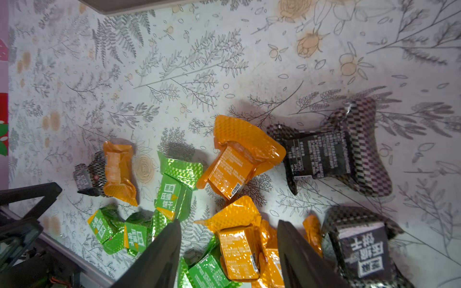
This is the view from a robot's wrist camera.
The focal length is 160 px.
### from the fingertips, is the shiny orange crimped cookie packet seen at (119, 188) under 10 centimeters away
no

